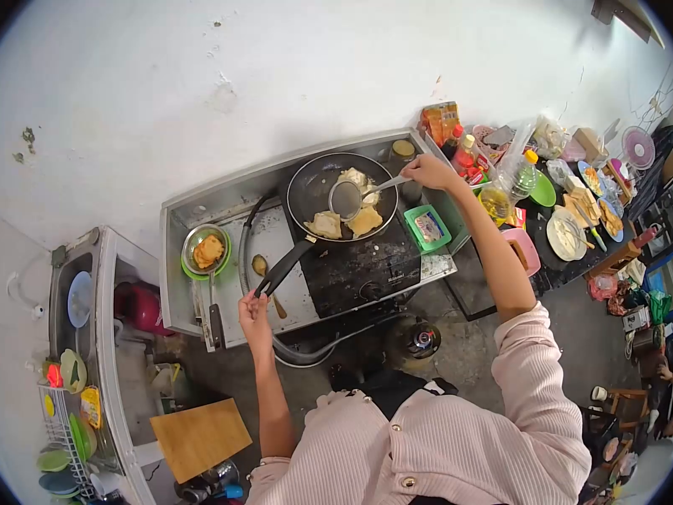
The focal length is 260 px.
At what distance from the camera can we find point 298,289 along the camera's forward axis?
2.284 feet

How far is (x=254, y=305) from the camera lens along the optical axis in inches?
17.53

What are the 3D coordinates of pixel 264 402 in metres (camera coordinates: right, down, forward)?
(-0.119, 0.245, 0.362)

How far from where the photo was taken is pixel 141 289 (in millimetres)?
975

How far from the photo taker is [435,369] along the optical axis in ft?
4.02

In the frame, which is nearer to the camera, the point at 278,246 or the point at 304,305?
the point at 304,305

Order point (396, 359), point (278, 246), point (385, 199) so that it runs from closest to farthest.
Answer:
point (385, 199) < point (278, 246) < point (396, 359)

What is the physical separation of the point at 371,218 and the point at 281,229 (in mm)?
304

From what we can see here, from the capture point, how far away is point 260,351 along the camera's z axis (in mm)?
391

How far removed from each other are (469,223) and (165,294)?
0.65 meters

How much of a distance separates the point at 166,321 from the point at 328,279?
1.299 feet

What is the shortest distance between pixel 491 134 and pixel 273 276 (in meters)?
0.81

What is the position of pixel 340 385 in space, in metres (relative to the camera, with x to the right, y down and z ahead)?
(0.021, 0.682, 1.206)

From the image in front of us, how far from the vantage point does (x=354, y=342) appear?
4.006 ft

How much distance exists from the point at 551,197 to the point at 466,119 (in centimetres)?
42.4

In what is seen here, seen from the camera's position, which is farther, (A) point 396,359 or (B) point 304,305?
(A) point 396,359

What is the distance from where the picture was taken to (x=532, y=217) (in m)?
0.71

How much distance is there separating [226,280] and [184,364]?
3.032 feet

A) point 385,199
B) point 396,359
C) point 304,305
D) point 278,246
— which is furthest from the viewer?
point 396,359

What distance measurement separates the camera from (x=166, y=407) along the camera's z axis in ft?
3.38

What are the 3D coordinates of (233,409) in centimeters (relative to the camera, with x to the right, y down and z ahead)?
(-54.1, 82.1, 109.6)

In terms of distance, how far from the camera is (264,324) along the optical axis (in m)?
0.41

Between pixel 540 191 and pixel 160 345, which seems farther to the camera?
pixel 160 345
